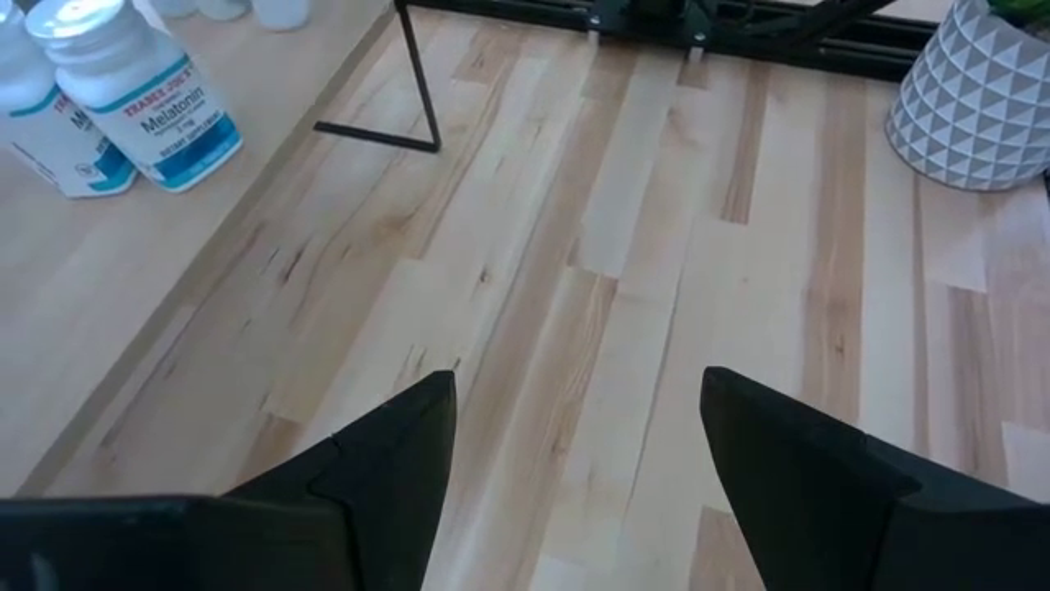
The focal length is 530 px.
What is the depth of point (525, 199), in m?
0.461
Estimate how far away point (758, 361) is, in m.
0.377
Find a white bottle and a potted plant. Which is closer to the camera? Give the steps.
White bottle: at (128, 74), depth ≈ 23.2 cm
Potted plant: at (968, 122), depth ≈ 40.5 cm
Compare the depths: 23.2 < 40.5
Answer: white bottle
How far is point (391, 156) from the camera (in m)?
0.493
